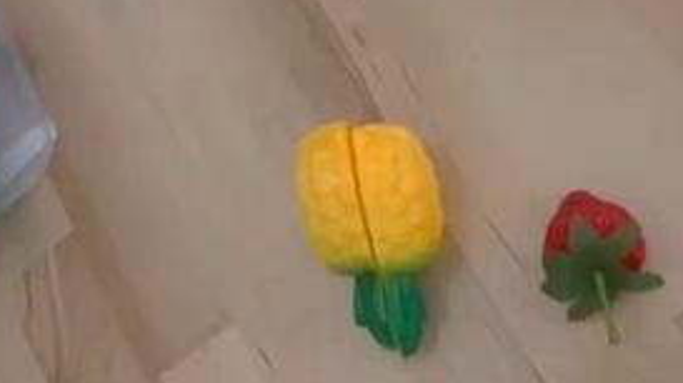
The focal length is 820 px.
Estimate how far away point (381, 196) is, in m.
0.260
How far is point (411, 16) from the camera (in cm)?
30.7
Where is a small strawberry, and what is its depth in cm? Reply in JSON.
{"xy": [596, 251], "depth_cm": 24.5}
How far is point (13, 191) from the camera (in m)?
0.358
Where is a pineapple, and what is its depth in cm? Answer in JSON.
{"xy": [369, 178], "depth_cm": 26.0}
